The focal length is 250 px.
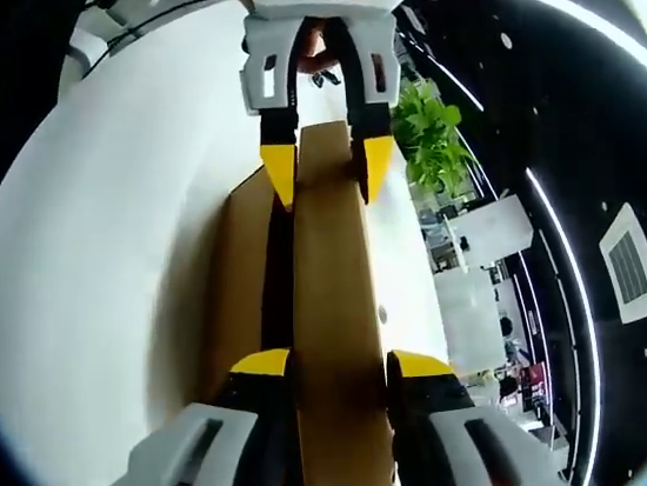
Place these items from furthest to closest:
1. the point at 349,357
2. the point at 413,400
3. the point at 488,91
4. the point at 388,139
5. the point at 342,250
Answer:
the point at 488,91 > the point at 388,139 > the point at 342,250 > the point at 349,357 > the point at 413,400

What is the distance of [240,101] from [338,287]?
1.205ft

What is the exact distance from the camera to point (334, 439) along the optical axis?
82mm

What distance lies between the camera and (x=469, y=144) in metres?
4.611

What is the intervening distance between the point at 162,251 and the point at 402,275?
59.1 centimetres

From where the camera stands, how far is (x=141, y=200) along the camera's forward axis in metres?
0.179

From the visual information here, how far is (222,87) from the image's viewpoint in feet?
1.040

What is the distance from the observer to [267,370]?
0.287 feet

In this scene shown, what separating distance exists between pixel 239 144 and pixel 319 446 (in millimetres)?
344

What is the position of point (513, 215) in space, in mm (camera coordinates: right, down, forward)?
(4172, -586, 4260)

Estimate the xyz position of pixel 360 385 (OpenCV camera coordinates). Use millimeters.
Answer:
(16, 62, 94)

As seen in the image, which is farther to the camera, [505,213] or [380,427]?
[505,213]

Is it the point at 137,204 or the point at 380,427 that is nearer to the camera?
the point at 380,427

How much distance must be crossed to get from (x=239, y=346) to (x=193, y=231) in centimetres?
12.9

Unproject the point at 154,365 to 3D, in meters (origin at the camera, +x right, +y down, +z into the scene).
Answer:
(-0.133, 0.096, 0.143)

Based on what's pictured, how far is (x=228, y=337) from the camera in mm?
163

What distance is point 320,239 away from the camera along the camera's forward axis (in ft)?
0.445

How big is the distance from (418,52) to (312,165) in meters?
6.650

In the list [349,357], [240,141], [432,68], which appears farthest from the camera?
[432,68]

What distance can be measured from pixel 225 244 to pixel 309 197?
0.369 ft

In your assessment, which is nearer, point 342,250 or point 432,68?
point 342,250

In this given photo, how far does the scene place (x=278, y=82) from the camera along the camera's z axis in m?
0.126

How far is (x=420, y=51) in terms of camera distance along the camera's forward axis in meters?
4.324
